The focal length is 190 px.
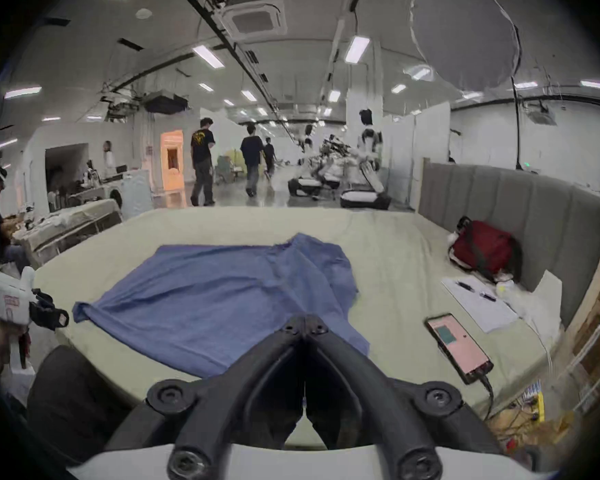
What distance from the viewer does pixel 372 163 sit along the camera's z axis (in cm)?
245.3

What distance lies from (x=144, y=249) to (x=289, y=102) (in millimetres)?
8774

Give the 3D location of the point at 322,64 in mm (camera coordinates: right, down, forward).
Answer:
(791, -6608, 5326)

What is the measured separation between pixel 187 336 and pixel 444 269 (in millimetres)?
681

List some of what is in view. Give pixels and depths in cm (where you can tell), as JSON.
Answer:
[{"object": "phone", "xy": [458, 346], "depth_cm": 23.8}, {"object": "grey padded headboard", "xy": [511, 206]}, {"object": "red bag", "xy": [484, 249]}]

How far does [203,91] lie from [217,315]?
9433mm

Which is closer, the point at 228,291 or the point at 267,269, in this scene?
the point at 228,291

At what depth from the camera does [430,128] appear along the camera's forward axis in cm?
219.3

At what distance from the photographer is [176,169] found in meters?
6.27

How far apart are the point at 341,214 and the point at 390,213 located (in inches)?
12.94

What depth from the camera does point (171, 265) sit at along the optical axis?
1.648 feet

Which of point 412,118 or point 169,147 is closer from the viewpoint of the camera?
point 412,118

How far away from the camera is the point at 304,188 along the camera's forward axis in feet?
12.68

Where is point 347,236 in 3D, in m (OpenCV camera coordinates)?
(0.187, -0.013, 0.752)

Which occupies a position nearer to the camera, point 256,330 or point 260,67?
point 256,330

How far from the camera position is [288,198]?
4.08 m

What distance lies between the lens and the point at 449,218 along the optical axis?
78.6cm

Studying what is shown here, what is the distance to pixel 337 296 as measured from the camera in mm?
405
